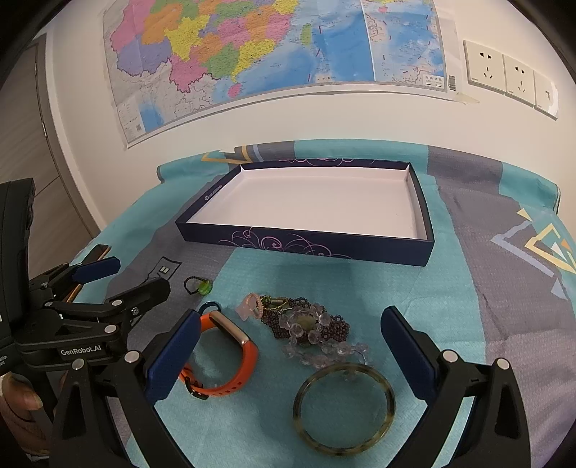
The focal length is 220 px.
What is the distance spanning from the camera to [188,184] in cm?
46.7

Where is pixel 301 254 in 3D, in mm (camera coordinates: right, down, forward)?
(12, 6, 222)

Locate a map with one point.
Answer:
(270,54)

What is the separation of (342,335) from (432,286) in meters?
0.093

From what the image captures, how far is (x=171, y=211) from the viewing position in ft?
1.195

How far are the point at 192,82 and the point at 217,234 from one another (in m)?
0.412

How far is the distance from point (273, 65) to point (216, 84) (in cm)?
13.9

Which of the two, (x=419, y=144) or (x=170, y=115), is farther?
(x=170, y=115)

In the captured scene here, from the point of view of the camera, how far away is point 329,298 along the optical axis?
177 millimetres

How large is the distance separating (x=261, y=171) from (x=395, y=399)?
1.236ft

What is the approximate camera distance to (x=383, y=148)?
339 mm

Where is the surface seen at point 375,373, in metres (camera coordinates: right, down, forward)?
(0.056, 0.081, 0.119)

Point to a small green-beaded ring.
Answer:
(198,286)

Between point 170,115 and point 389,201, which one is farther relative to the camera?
point 170,115

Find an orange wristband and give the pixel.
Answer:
(236, 364)

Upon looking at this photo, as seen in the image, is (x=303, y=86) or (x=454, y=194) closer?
(x=454, y=194)

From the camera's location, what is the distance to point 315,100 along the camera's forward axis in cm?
33.9

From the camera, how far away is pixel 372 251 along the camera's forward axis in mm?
188

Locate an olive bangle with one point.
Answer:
(344, 409)

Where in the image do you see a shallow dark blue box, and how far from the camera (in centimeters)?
(306, 245), 21.0 centimeters

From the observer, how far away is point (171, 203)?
396 millimetres

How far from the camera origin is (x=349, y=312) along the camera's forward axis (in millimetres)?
164
